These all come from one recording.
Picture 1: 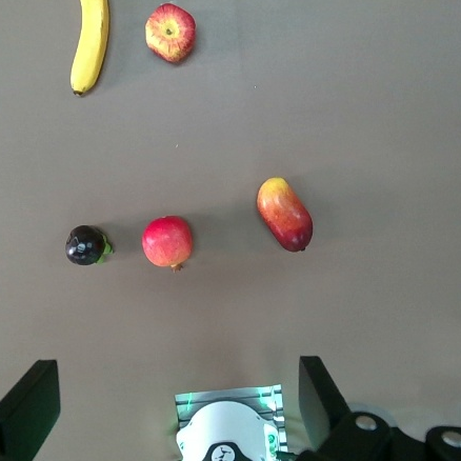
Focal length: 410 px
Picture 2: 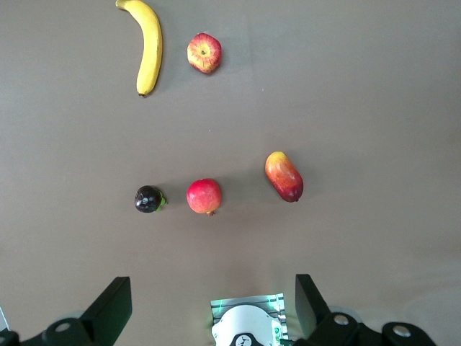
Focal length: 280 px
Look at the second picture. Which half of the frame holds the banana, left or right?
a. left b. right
a
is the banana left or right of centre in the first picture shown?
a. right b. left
b
